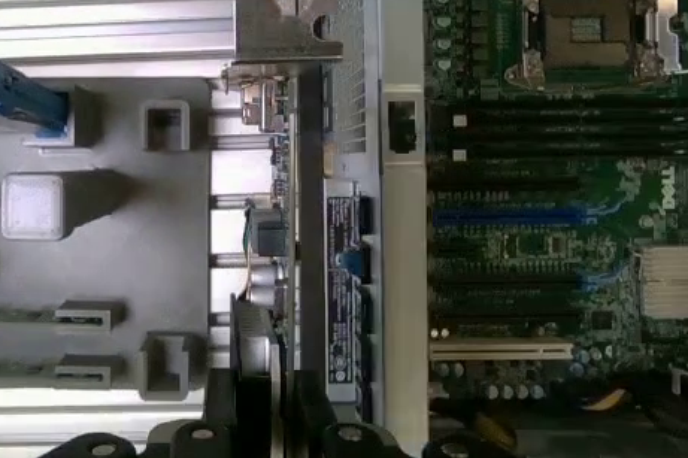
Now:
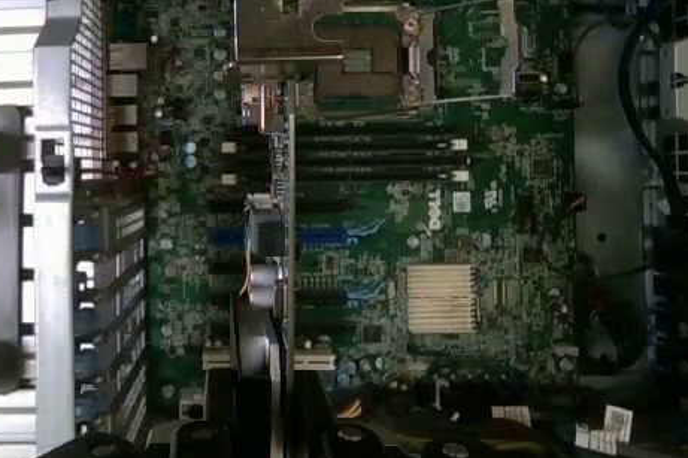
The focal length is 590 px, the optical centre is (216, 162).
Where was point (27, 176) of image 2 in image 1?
[215, 154]
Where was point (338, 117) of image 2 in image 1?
[565, 89]
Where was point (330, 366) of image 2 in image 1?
[566, 354]
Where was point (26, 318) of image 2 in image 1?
[214, 308]
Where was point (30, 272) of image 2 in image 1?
[221, 258]
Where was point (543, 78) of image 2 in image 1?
out of view
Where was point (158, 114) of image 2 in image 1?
hidden
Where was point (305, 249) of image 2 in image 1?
[529, 231]
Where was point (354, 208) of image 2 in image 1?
[582, 186]
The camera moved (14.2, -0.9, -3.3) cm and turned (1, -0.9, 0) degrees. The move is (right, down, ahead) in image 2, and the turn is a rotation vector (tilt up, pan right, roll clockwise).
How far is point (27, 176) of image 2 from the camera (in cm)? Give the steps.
In image 1: (215, 154)
Lens distortion: small
With the camera's turn undone = (215, 154) rotated by (-1, 0.9, 0) degrees = (224, 164)
Disparity in x = 224 - 27 = 197 px
Pixels from centre = 224 - 216 = 8 px
Depth = (focal length × move right - pixels from centre × move ahead) / disparity = (590 × 14.2 - 8 × (-3.3)) / 197 = (8378 - (-26.4)) / 197 = 8404.4 / 197 = 42.7 cm
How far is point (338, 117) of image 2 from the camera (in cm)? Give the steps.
In image 1: (565, 89)
Lens distortion: small
With the camera's turn undone = (565, 89) rotated by (-1, 0.9, 0) degrees = (577, 99)
Disparity in x = 577 - 338 = 239 px
Pixels from centre = 577 - 216 = 361 px
Depth = (focal length × move right - pixels from centre × move ahead) / disparity = (590 × 14.2 - 361 × (-3.3)) / 239 = (8378 - (-1191.3)) / 239 = 9569.3 / 239 = 40.0 cm
